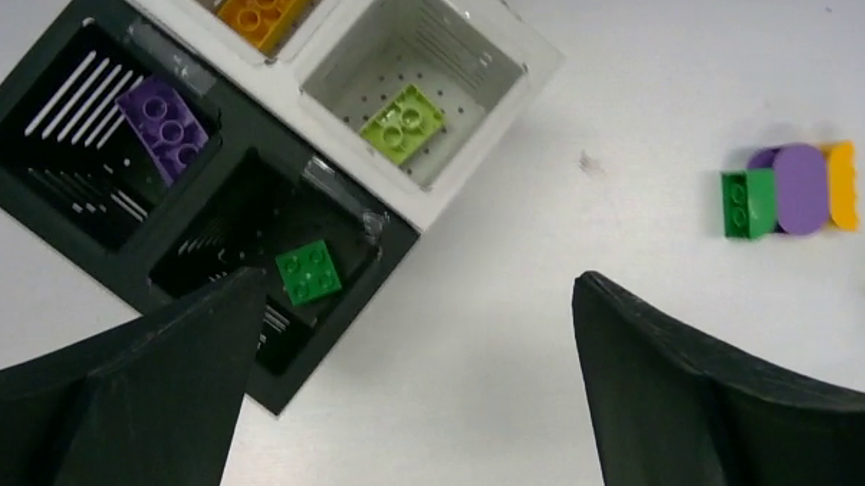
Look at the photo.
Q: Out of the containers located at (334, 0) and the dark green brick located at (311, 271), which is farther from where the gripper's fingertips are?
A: the dark green brick
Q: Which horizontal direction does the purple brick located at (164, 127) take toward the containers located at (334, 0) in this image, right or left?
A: right
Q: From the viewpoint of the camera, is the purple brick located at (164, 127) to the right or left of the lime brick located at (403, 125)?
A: left
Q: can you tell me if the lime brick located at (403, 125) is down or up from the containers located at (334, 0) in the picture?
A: down
